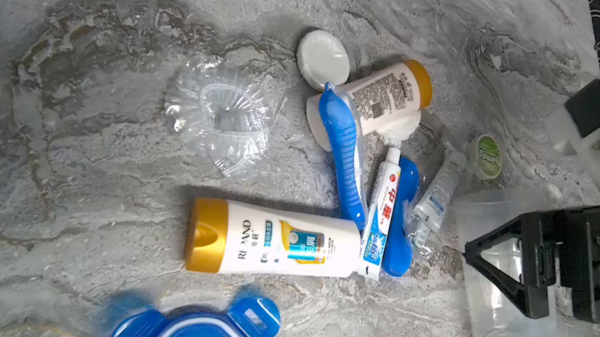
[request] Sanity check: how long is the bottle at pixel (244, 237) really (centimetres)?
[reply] 11.8
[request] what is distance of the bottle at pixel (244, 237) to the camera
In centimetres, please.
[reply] 23.0
